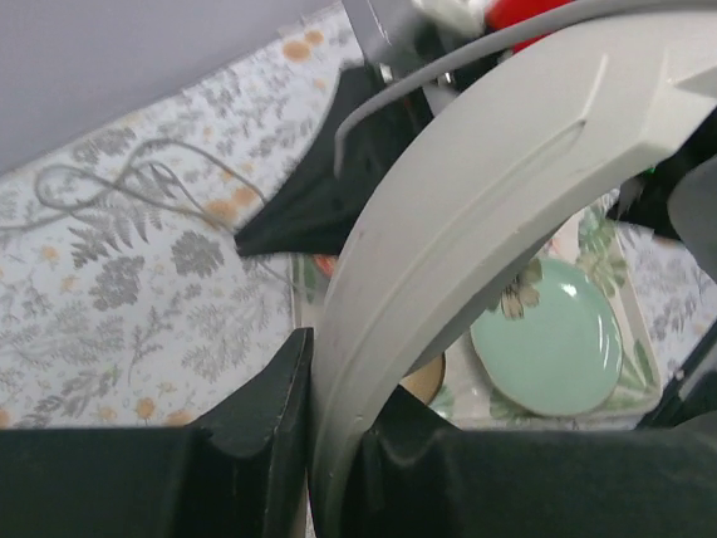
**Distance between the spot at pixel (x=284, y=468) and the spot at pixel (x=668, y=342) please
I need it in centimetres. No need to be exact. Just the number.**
73

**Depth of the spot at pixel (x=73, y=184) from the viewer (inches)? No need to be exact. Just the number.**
22

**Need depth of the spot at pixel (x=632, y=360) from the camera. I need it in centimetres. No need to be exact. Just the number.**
63

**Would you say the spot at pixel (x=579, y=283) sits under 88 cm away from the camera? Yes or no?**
yes

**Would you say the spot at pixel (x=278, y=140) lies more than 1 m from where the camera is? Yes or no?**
no

